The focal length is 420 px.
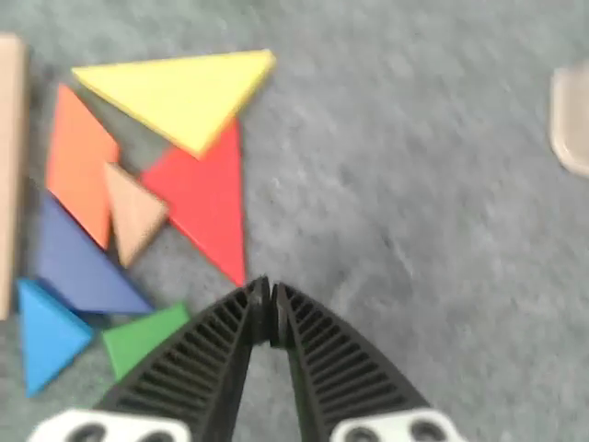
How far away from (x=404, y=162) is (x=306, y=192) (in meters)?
0.062

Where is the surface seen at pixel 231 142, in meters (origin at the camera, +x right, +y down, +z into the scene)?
(-0.029, -0.037, 0.211)

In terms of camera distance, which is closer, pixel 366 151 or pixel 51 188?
pixel 51 188

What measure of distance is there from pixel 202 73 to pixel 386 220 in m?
0.123

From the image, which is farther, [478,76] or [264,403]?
[478,76]

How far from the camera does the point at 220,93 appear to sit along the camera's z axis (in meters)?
0.209

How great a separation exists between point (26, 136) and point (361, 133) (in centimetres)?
16.6

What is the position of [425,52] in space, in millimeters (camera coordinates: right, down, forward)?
(83, -101, 257)

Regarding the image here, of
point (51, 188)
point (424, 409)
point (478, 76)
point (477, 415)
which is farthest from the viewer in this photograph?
point (478, 76)

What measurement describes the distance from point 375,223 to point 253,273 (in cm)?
7.2

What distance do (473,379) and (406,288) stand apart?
0.201 ft

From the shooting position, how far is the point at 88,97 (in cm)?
20.3

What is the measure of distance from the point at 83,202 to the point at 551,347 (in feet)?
0.868

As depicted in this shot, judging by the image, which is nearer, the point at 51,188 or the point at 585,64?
the point at 51,188

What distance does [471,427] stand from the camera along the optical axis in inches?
8.73

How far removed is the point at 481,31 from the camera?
273 mm

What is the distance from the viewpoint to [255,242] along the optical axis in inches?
8.17

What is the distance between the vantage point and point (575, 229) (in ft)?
0.869

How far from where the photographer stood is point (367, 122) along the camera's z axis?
237 mm

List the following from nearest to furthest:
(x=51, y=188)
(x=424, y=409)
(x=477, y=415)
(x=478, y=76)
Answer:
1. (x=424, y=409)
2. (x=51, y=188)
3. (x=477, y=415)
4. (x=478, y=76)

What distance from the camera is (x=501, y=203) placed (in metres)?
0.252

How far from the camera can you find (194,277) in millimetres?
199

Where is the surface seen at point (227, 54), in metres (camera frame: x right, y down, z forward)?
(-0.033, -0.085, 0.221)
